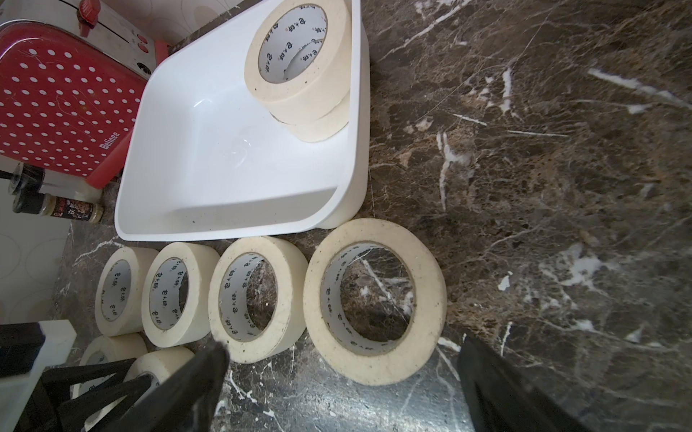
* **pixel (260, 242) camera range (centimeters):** 24.7
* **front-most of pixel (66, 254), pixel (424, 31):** pixel (424, 31)
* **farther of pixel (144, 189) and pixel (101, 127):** pixel (101, 127)
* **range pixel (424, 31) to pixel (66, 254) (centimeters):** 80.6
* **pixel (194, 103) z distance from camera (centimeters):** 39.9
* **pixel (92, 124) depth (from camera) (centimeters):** 39.7
